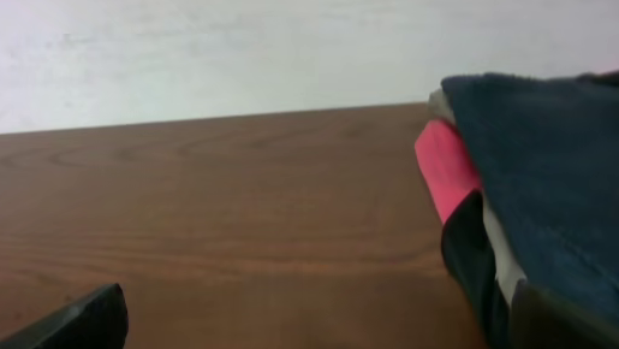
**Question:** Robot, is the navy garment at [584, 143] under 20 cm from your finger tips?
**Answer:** No.

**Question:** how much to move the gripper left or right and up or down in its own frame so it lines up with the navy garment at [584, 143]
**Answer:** Right by 25.1 cm / down by 5.5 cm.

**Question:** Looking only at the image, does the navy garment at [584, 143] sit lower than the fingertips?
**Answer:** No.

